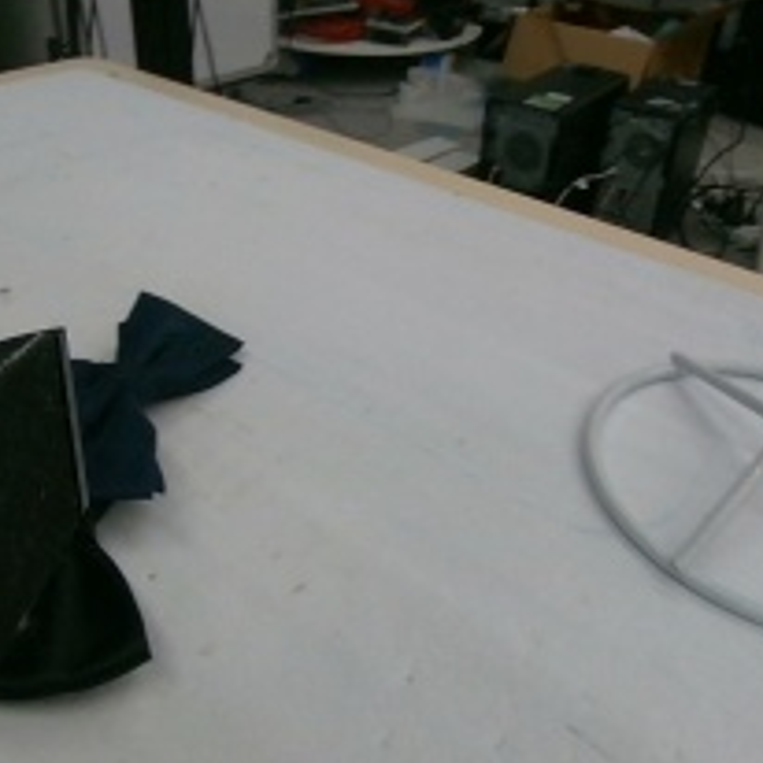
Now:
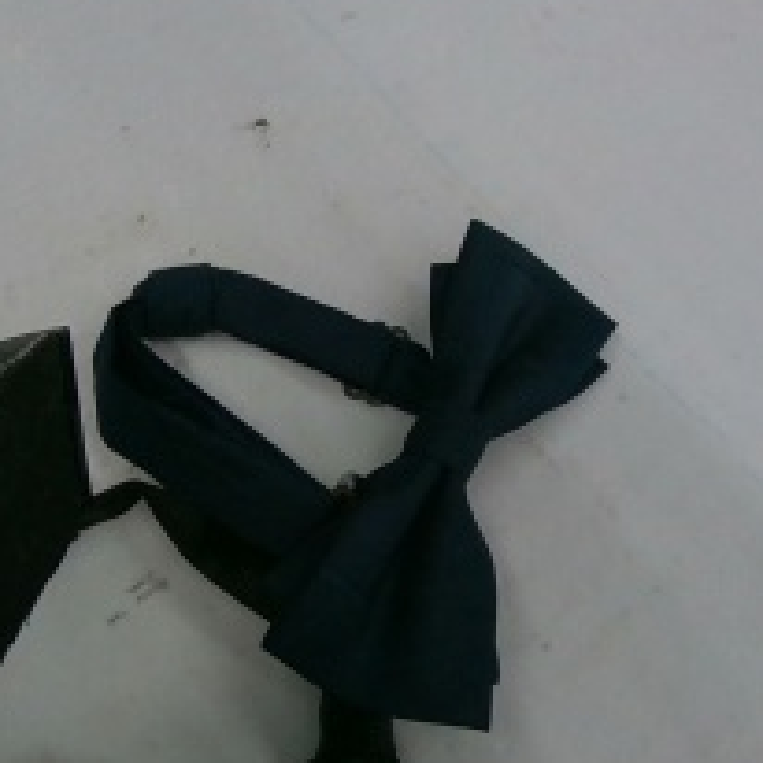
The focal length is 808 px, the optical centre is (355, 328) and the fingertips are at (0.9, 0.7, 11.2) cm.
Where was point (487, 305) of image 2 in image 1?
[149, 328]
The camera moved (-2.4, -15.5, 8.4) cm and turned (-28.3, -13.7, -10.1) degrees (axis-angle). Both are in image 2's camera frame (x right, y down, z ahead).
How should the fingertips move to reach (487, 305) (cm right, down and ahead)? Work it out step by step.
Match in image 1: (149, 328)
Lens distortion: small
With the camera's turn undone = (149, 328) rotated by (28.3, 13.7, 10.1) degrees = (377, -124)
Parallax in y = -124 − 305 = -429 px
Pixels from centre = -124 − 328 = -452 px
Depth = (focal length × move down − pixels from centre × move ahead) / parallax = (808 × (-15.5) − (-452) × 8.4) / (-429) = (-12524 − (-3796.8)) / (-429) = -8727.2 / (-429) = 20.3 cm
Right of the camera = (x − centre x) × depth / focal length = (487 − 355) × 20.3 / 808 = 3.3 cm
Down from the camera = (y − centre y) × depth / focal length = (305 − 328) × 20.3 / 808 = -0.6 cm
Offset = (right, down, depth) − fingertips = (3.3, -0.6, 20.3) − (0.9, 0.7, 11.2) = (2.4, -1.3, 9.1) cm
Would closing now pinch that exact spot? no
